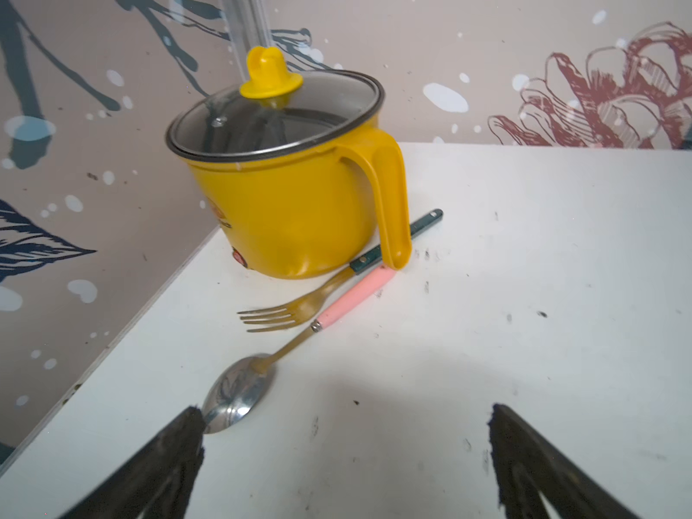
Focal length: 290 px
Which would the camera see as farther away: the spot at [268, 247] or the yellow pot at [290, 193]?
The farther one is the spot at [268, 247].
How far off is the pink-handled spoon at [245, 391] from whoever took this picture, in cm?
Somewhere near 20.2 centimeters.
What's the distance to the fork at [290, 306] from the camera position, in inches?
9.7 inches from the camera.
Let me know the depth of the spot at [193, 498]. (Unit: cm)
The depth is 16.8 centimeters.
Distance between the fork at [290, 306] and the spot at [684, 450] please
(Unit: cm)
The distance is about 25.0 centimeters.
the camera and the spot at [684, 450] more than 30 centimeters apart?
No
